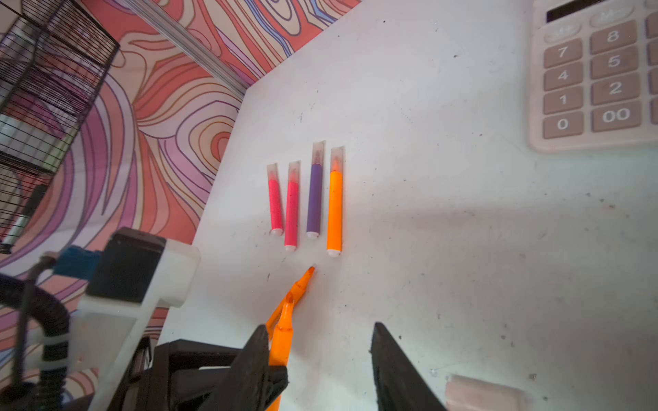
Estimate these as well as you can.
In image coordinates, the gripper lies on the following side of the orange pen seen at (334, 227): left.
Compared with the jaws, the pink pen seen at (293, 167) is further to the left in the image.
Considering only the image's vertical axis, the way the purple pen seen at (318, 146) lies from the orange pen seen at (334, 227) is up.
